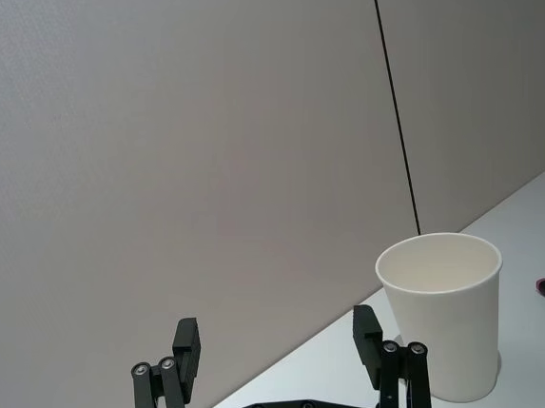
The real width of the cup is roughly 7.4 centimeters.
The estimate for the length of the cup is 13.4 centimeters.
